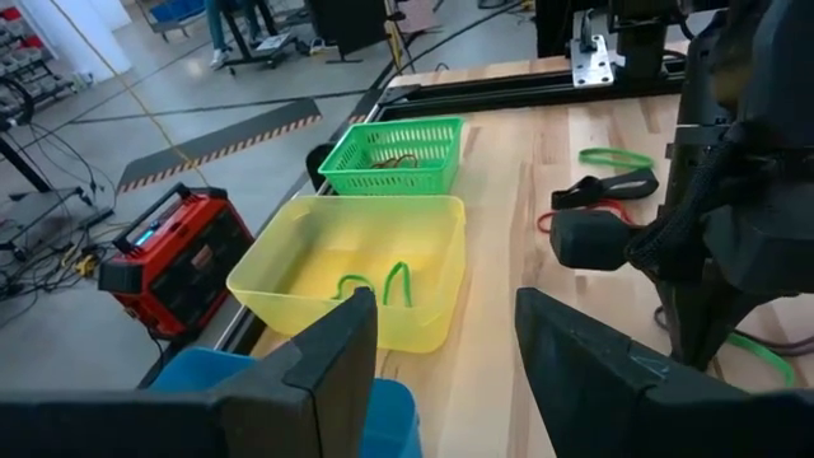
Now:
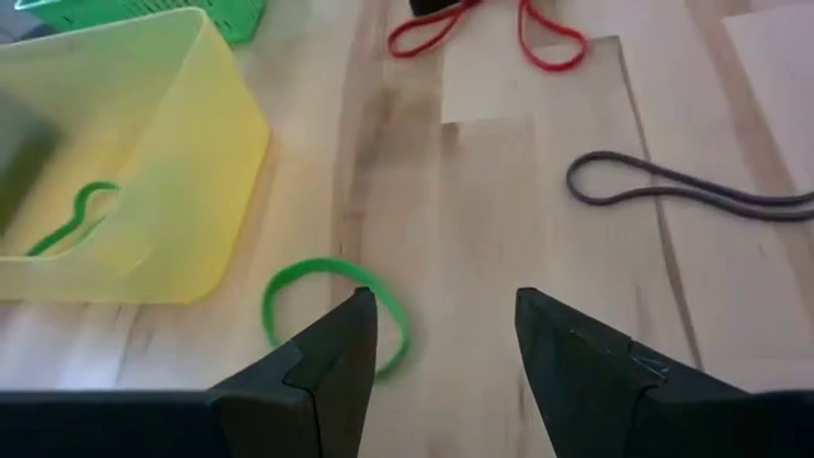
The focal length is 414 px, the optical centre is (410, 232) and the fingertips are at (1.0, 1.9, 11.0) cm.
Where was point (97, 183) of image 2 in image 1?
[351, 275]
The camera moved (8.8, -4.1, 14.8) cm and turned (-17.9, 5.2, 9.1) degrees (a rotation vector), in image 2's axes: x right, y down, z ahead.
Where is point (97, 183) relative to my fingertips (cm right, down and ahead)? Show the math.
Match in image 1: (351, 275)
Lens distortion: small
Corrected for the turn = (351, 275) rotated by (17.9, -5.2, -9.1) degrees = (308, 157)
Shift in x = 308 - 97 = 211 px
Pixels from centre = 308 - 410 = -102 px
Depth = (focal length * move right - pixels from centre * move ahead) / shift = (414 * 8.8 - (-102) * 14.8) / 211 = (3643.2 - (-1509.6)) / 211 = 5152.8 / 211 = 24.4 cm
Right of the camera ~ -18.8 cm
Down from the camera ~ -2.9 cm
From the fingertips = (right, down, depth) - fingertips = (-18.8, -2.9, 24.4) - (1.0, 1.9, 11.0) = (-19.8, -4.8, 13.4) cm
Would closing now pinch that exact spot? no
